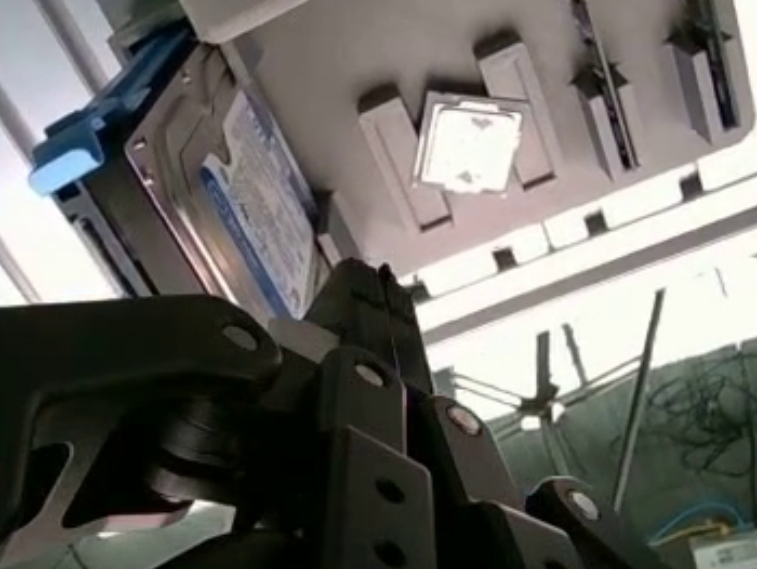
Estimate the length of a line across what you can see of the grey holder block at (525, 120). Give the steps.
Physical span ≈ 5.4 cm
Opposite edges: (499, 46), (546, 178)
Apparent span = √((546 − 499)² + (178 − 46)²) = 140 px
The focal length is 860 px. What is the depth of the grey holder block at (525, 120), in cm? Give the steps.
Distance from the camera = focal length × physical span ÷ apparent span = 860 × 5.4 ÷ 140 = 33.2 cm
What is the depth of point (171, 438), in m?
0.111
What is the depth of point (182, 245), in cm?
20.2
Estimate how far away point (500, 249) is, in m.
0.368
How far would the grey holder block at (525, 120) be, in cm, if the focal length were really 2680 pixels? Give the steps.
Distance from the camera = focal length × physical span ÷ apparent span = 2680 × 5.4 ÷ 140 = 103.4 cm
